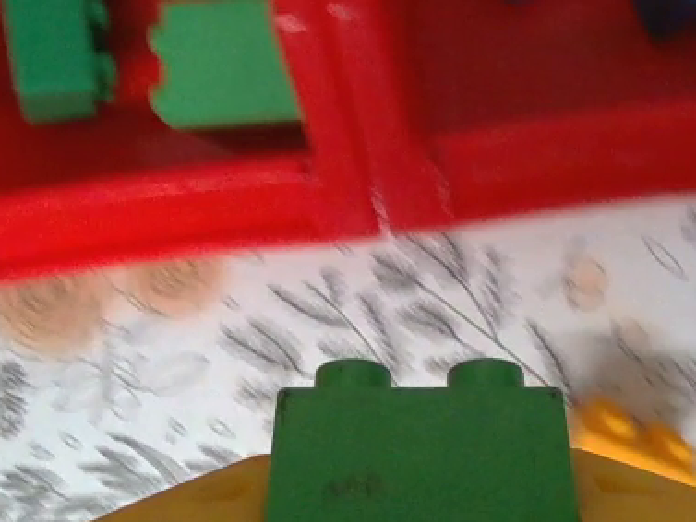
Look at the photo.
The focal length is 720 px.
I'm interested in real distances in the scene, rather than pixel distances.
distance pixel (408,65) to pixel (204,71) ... 5.7 cm
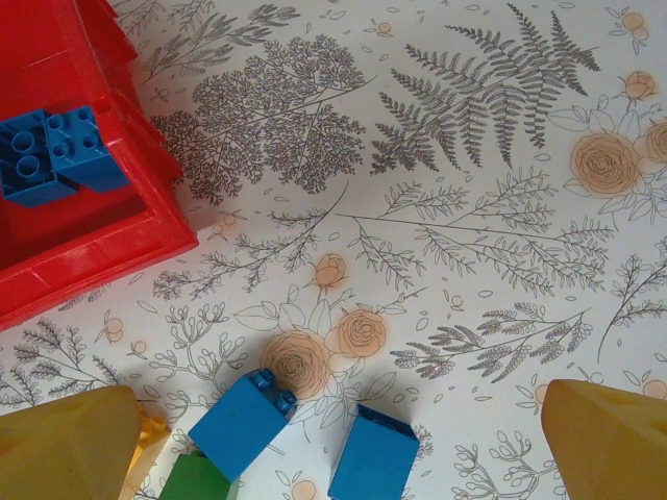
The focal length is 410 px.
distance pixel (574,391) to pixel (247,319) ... 18.0 cm
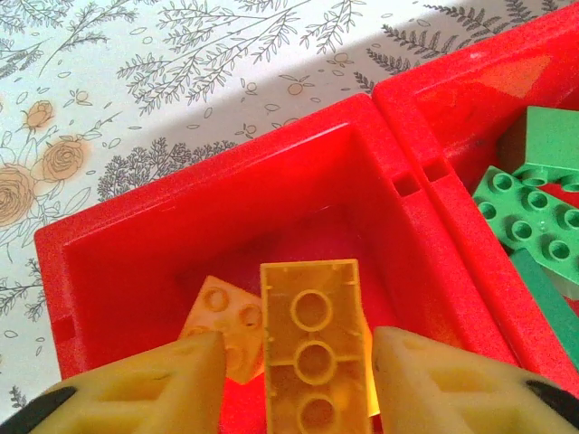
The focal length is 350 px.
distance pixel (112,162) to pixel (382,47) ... 17.6 cm
